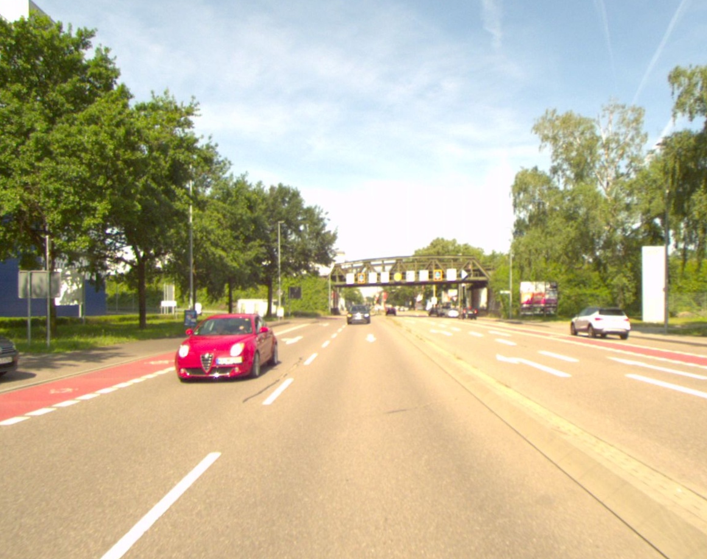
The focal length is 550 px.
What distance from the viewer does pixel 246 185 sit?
4483 centimetres

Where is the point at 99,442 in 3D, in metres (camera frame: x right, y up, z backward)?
(-3.29, -2.11, -7.11)

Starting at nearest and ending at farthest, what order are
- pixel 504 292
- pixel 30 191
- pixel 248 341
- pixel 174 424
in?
pixel 174 424
pixel 248 341
pixel 30 191
pixel 504 292

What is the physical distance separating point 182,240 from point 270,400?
23.5 metres

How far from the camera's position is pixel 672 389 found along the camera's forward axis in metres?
10.7

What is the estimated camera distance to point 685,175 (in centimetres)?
2731

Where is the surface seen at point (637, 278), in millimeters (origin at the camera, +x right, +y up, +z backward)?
(22300, -51, -43399)

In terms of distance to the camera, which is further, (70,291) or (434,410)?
(70,291)

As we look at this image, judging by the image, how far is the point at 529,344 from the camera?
22042 mm

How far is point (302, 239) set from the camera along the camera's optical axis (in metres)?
66.3

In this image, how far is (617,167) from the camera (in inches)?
1949

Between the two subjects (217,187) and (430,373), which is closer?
(430,373)

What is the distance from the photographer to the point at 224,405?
9588 millimetres

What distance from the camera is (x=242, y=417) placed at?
8.38m

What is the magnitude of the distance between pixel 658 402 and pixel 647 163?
42.3 meters

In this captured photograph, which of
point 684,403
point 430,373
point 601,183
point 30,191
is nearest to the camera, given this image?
point 684,403

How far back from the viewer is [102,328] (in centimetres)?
3566

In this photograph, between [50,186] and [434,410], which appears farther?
[50,186]

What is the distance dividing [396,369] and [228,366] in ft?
14.7

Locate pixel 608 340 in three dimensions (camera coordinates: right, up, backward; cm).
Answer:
(1185, -289, -2554)

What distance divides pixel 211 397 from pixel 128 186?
14882 millimetres

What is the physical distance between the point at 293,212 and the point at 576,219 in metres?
29.2

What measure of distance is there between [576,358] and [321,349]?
8.83m
